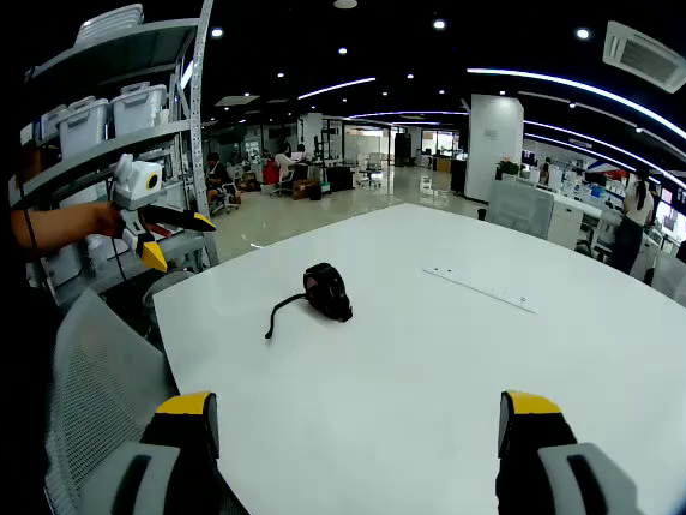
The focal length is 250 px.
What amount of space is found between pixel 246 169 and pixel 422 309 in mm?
6308

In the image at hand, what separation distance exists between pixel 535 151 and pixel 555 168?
1.341 metres

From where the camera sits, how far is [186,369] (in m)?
0.329

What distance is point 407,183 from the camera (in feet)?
18.286

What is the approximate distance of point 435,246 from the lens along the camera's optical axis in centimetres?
74.6

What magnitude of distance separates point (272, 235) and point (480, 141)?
15.474 feet

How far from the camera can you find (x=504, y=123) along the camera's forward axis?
4.064 metres

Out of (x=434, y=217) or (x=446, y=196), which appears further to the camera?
(x=446, y=196)

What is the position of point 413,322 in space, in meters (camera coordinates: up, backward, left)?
(-0.115, -0.430, -0.125)

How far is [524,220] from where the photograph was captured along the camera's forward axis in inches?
52.12

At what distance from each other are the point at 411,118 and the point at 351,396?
6.640m

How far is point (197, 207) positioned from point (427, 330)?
3.462ft

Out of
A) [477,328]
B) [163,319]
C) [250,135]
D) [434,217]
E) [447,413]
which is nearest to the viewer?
[447,413]

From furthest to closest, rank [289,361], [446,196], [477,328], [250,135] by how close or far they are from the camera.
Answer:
[250,135] → [446,196] → [477,328] → [289,361]

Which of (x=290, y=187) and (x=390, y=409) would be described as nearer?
(x=390, y=409)

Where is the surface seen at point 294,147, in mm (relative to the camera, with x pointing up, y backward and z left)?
(2786, -5905, 1248)

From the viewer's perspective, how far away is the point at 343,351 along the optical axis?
37.4 cm

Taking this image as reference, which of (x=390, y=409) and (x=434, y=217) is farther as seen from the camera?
(x=434, y=217)

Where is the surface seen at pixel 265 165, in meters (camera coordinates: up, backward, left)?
(2.169, -5.481, 1.820)

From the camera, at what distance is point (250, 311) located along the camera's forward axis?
18.71 inches

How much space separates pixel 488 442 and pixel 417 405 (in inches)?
4.24

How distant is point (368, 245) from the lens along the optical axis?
76.1 cm

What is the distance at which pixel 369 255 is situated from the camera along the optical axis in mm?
697
